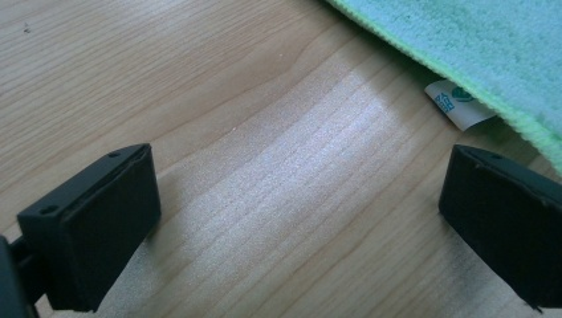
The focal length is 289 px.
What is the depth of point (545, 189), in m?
0.061
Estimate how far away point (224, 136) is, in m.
0.107
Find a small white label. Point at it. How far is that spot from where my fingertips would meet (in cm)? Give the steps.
Where the fingertips would meet: pixel (306, 164), depth ≈ 11.2 cm
Small white label: pixel (458, 104), depth ≈ 10.7 cm
Forward = object depth − fingertip depth = 10.7 − 11.2 = -0.5 cm
Right of the fingertips ≈ 5.6 cm
Down from the fingertips ≈ -2.3 cm
Distance = √(forward² + right² + down²) = √((-0.5)² + 5.6² + (-2.3)²) = 6.1 cm
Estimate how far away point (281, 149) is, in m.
0.106
